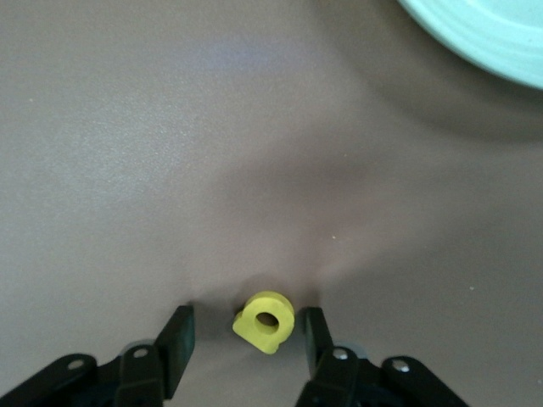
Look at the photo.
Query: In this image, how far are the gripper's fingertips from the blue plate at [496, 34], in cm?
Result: 16.1
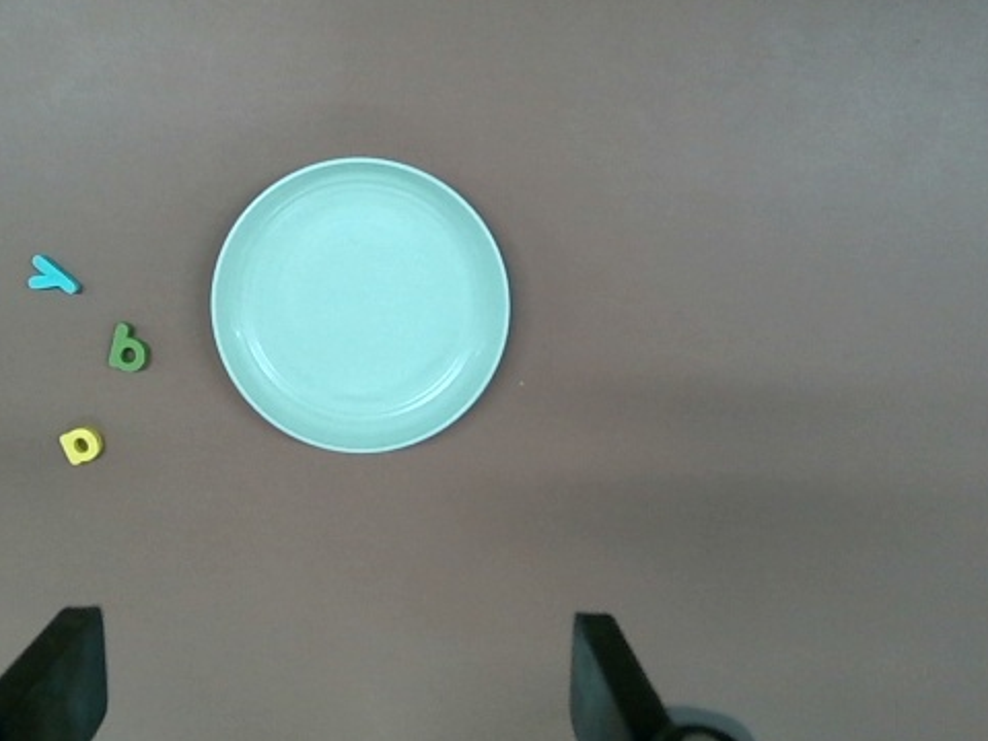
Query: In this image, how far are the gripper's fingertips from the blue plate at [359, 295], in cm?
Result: 39.8
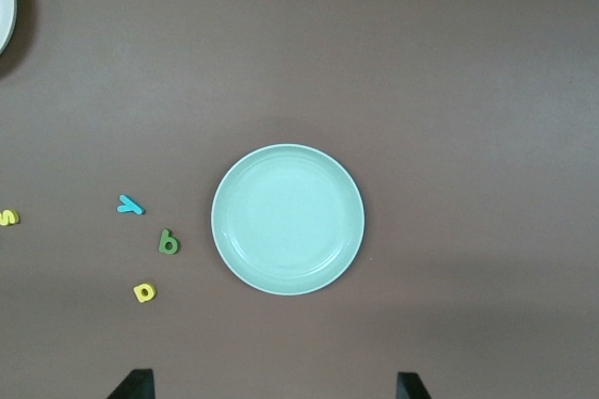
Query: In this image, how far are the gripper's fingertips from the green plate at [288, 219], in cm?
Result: 40.1
